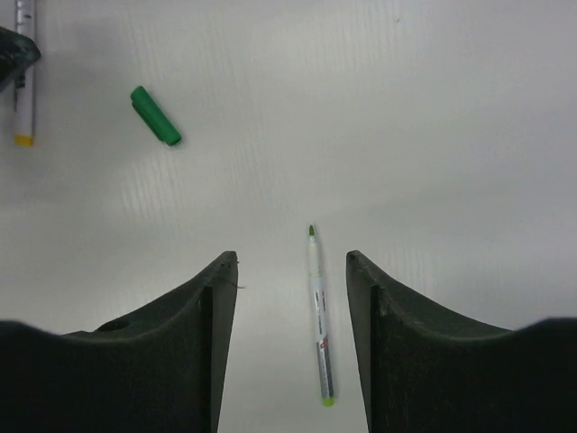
If you sort the green cap located at (145, 105) and the yellow cap located at (22, 140) by negative x ascending, which is at index 0, the green cap located at (145, 105) or the yellow cap located at (22, 140)?
=> the green cap
In this photo, which way should my eyes move to go from the green cap located at (145, 105) to the yellow cap located at (22, 140), right or left?
=> left
